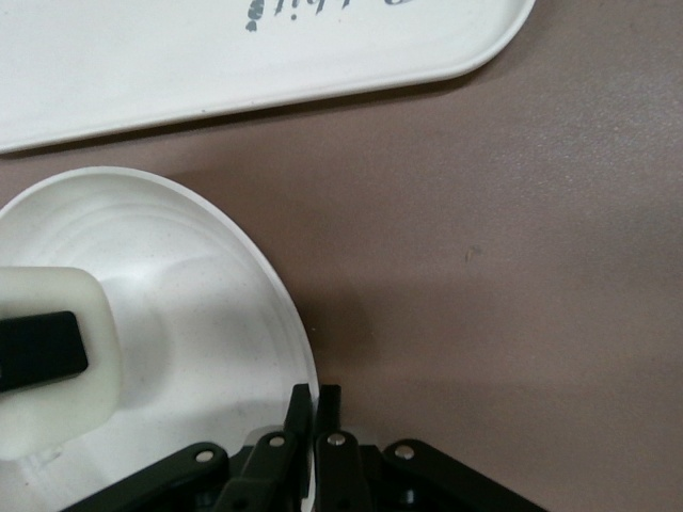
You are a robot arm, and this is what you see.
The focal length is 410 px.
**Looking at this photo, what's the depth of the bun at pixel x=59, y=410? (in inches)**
~5.5 inches.

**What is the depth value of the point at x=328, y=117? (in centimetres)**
~17.3 centimetres.

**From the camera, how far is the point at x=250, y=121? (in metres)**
~0.183 metres.

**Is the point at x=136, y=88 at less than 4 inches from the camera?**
No.

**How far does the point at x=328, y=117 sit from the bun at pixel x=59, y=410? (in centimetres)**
~14.7 centimetres.

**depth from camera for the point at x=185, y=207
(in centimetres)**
~16.8 centimetres.

